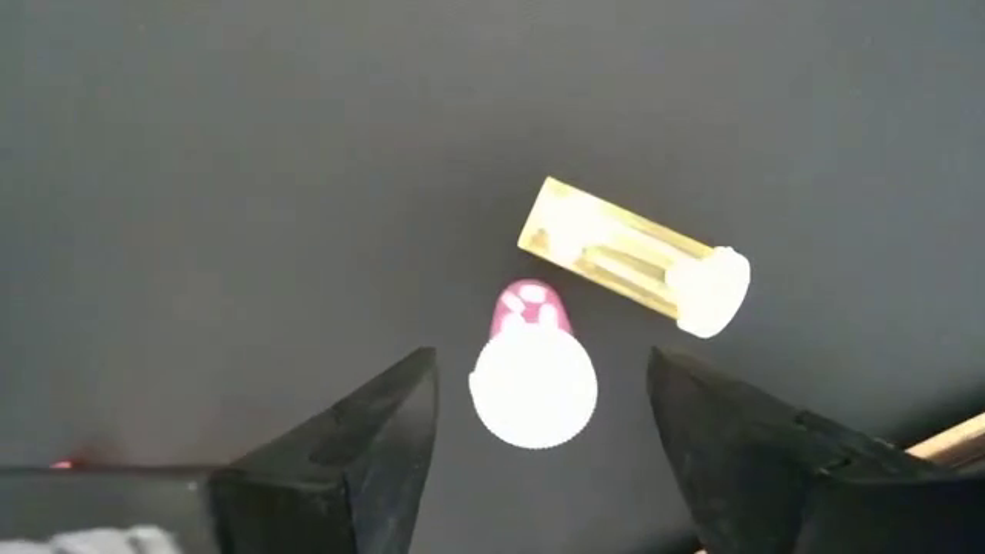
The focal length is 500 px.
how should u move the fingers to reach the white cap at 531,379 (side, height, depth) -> 2 mm to the left, then 4 mm down, then 0 mm forward
